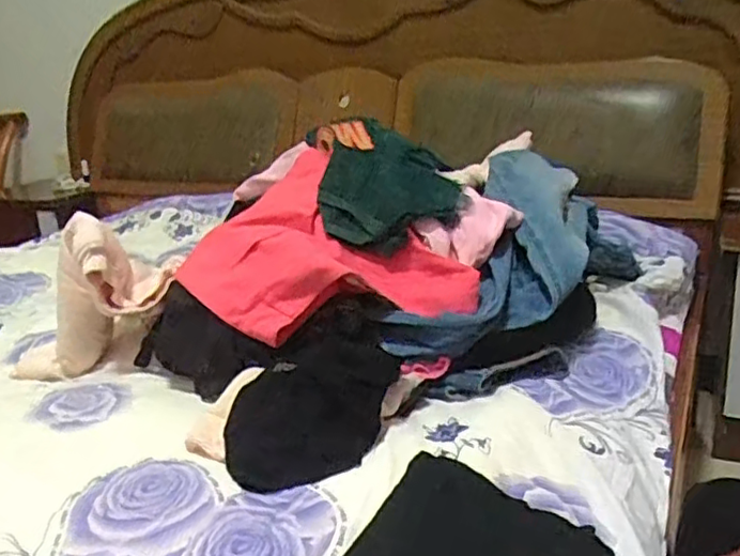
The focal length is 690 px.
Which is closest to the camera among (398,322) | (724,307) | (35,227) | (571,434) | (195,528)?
(195,528)

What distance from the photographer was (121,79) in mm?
2336

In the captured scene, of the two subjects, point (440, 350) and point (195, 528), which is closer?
point (195, 528)

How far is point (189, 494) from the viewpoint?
675mm

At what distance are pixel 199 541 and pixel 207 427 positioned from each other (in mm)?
193

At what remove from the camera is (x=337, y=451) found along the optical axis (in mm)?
757

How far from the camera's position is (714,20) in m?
1.443

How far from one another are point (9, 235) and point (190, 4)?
105.4cm

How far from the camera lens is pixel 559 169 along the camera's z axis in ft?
3.761

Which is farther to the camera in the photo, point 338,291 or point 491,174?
point 491,174

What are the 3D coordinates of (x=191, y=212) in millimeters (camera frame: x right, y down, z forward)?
(-457, -169, 1761)

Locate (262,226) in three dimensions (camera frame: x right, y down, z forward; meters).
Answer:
(-0.142, -0.068, 0.904)

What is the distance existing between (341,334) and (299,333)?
52 millimetres

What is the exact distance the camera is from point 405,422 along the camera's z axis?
0.796m

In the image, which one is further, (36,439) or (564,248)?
(564,248)

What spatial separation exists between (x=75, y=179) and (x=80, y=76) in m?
0.402

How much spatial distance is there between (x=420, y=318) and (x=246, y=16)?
6.229ft

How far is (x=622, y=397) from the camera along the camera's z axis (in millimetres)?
884

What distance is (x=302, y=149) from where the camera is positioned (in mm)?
1096

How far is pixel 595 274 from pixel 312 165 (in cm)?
50.6

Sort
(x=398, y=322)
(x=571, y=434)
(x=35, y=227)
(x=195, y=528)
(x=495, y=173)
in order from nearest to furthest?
1. (x=195, y=528)
2. (x=571, y=434)
3. (x=398, y=322)
4. (x=495, y=173)
5. (x=35, y=227)

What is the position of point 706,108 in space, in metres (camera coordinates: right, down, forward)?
(0.769, -0.388, 1.568)

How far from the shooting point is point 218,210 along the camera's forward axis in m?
1.741
